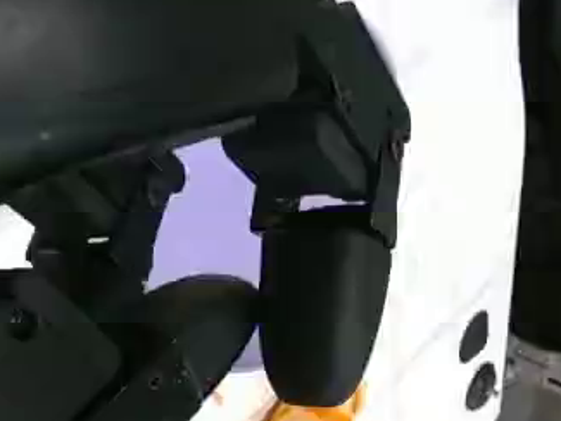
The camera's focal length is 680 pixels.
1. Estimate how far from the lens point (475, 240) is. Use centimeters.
60.9 cm or so.
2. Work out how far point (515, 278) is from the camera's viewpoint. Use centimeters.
105.7 cm.
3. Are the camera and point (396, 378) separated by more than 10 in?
yes
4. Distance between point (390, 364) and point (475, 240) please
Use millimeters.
The distance is about 144 mm.
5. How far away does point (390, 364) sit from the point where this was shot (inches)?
Looks like 21.7 in.
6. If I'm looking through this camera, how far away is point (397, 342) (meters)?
It's 0.549 m away.
